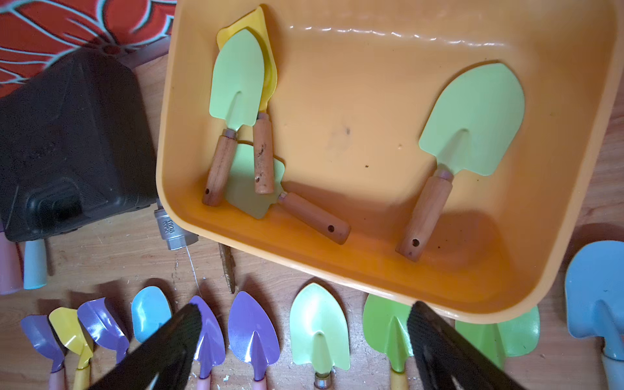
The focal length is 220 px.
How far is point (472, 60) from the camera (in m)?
0.21
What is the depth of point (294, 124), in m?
0.26
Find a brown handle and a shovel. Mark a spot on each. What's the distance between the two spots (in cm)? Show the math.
Brown handle: pixel (317, 218), depth ≈ 23.4 cm
Shovel: pixel (475, 118), depth ≈ 21.4 cm
Gap in the image plane ≈ 18.1 cm
Depth gap = 23.4 − 21.4 = 2.0 cm
Straight-line distance = √(gap in the image plane² + depth gap²) = √(18.1² + 2.0²) = 18.2 cm
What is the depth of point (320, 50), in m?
0.25
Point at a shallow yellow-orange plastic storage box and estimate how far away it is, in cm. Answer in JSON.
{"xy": [369, 58], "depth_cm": 23.6}
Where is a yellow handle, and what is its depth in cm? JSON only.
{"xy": [397, 377], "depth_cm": 23.7}
